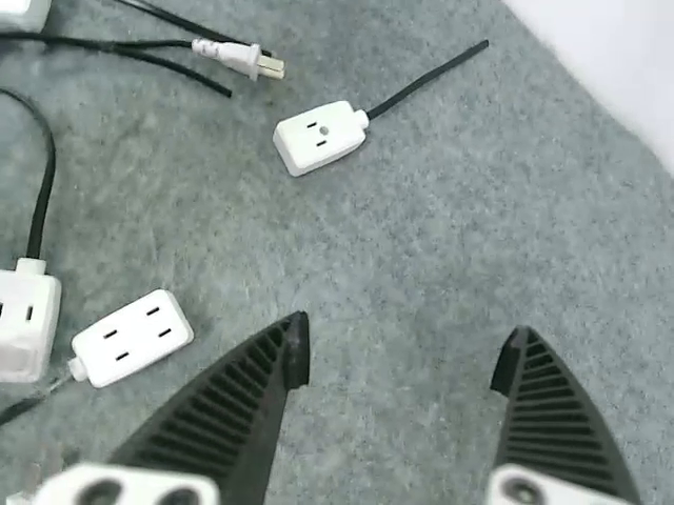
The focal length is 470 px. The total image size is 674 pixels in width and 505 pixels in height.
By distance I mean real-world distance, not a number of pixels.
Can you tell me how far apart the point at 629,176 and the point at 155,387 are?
367 millimetres

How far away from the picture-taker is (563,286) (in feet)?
1.10

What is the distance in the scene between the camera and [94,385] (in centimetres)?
22.2

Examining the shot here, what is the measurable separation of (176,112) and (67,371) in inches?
5.90

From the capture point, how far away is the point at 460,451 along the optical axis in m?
0.29

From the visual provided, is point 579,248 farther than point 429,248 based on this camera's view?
Yes

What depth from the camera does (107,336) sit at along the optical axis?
22.4cm

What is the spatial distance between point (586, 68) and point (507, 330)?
0.22 metres

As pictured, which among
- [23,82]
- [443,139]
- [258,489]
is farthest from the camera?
[443,139]

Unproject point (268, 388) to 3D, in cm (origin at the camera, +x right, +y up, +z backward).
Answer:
(-1.7, -2.8, -9.9)

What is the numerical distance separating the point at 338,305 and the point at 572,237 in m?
0.18

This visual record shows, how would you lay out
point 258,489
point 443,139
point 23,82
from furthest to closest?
point 443,139, point 23,82, point 258,489

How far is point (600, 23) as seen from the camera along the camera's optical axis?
33.8 cm

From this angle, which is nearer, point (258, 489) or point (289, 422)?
point (258, 489)

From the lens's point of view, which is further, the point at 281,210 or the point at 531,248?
the point at 531,248

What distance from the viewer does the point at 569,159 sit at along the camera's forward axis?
1.174 ft

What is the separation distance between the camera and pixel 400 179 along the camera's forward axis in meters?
0.31

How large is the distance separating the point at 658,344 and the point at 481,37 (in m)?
0.26

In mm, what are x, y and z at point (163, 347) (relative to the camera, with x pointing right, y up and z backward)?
(-88, -45, -227)

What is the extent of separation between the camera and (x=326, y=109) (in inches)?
11.09

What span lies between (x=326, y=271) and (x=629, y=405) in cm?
23.7

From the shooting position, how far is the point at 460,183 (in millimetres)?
325

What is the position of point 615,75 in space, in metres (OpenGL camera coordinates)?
(0.202, 0.134, -0.359)
